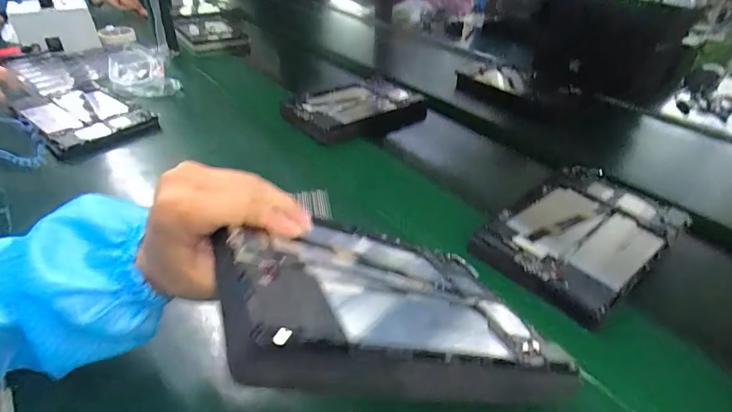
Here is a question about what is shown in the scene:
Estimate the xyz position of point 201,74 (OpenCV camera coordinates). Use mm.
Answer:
(-395, -315, 956)

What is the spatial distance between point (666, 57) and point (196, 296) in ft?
3.510

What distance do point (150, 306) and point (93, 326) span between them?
34mm

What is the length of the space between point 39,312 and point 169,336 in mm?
139

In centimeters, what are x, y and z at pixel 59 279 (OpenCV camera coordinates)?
(-18.5, 4.4, 23.9)

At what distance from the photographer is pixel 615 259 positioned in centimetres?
42.3

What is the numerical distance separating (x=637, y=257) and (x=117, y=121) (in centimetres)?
80.0

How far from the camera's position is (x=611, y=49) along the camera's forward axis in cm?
90.1

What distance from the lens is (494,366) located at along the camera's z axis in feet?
0.753

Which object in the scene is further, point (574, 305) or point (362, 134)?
point (362, 134)

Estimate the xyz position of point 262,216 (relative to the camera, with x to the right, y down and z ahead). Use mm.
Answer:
(-62, 6, 237)

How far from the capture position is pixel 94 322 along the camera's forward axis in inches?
9.68

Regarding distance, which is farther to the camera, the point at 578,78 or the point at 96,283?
the point at 578,78

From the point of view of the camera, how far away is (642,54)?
2.802 feet

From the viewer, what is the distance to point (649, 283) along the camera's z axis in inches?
16.41

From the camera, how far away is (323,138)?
707 mm

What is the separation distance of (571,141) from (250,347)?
0.788 metres

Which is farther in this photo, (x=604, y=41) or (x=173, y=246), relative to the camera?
(x=604, y=41)

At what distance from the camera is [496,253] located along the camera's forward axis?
436mm

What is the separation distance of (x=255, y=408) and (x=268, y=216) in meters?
0.199

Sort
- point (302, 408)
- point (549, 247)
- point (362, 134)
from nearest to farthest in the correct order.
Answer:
point (302, 408) → point (549, 247) → point (362, 134)

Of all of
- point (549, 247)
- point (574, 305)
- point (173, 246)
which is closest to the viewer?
point (173, 246)

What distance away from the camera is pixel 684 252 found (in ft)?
1.555
